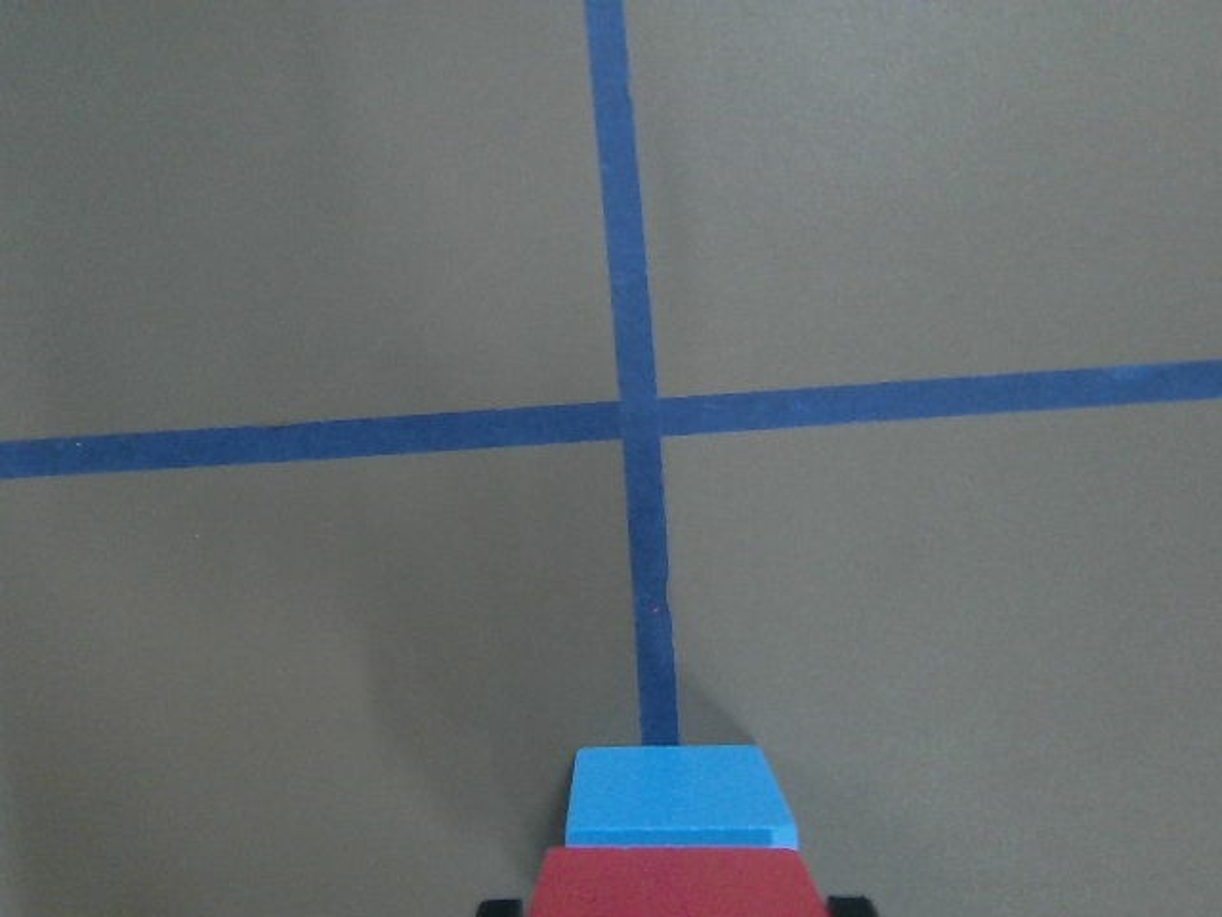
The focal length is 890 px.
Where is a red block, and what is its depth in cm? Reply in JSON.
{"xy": [587, 879], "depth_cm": 15.2}
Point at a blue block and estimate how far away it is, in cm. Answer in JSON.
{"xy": [613, 801], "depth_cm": 20.0}
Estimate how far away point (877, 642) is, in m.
0.230
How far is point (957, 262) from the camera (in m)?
0.226
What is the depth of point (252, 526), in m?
0.232
